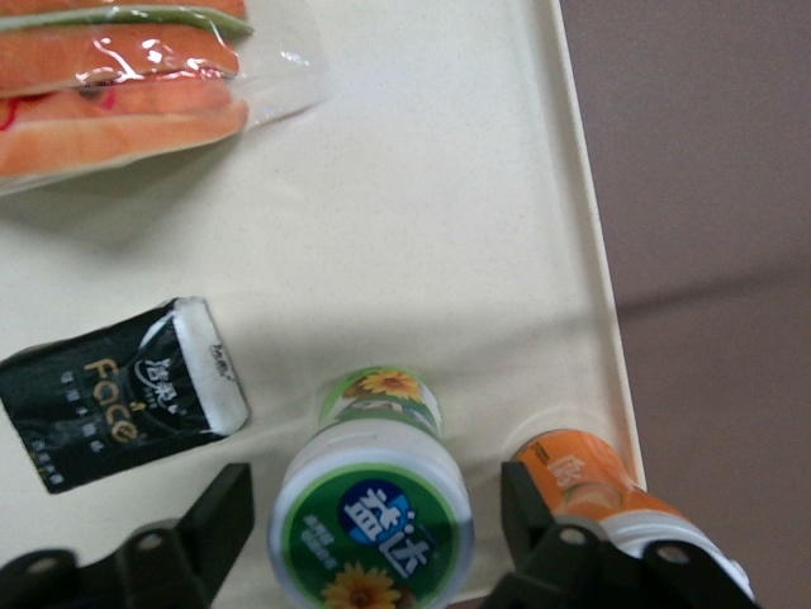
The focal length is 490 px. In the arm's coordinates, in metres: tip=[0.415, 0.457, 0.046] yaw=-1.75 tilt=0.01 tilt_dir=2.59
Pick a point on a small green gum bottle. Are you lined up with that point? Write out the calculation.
Small green gum bottle: pixel (370, 509)
Going straight down, the gripper lands at: (380, 473)
Error right in the image ≈ 0.000 m
Error up in the image ≈ 0.007 m (measured parallel to the ground, though from here the point appears below the landing spot)
Image right, in the arm's axes = (cos(yaw), sin(yaw)) = (cos(-1.75), sin(-1.75)) = (-0.178, -0.984)
Image up, in the arm's axes = (-sin(yaw), cos(yaw)) = (0.984, -0.178)
Move = error right * image right + error up * image up = 0.000 * (-0.178, -0.984) + 0.007 * (0.984, -0.178) = (0.007, -0.001) m
New position = tip + move = (0.415, 0.457) + (0.007, -0.001) = (0.422, 0.456) m
Distance to move = sqrt(0.007^2 + (-0.001)^2) = 0.007 m
Lined up (within 0.02 m)? 0.007 < 0.02, so yes
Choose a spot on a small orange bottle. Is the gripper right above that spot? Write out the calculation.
Small orange bottle: pixel (596, 487)
Going straight down, the gripper lands at: (380, 473)
Error right in the image ≈ 0.072 m
Error up in the image ≈ -0.011 m
Image right, in the arm's axes = (cos(yaw), sin(yaw)) = (cos(-1.75), sin(-1.75)) = (-0.178, -0.984)
Image up, in the arm's axes = (-sin(yaw), cos(yaw)) = (0.984, -0.178)
Move = error right * image right + error up * image up = 0.072 * (-0.178, -0.984) + (-0.011) * (0.984, -0.178) = (-0.024, -0.069) m
New position = tip + move = (0.415, 0.457) + (-0.024, -0.069) = (0.391, 0.388) m
Distance to move = sqrt((-0.024)^2 + (-0.069)^2) = 0.073 m
Lined up (within 0.02 m)? 0.073 >= 0.02, so no
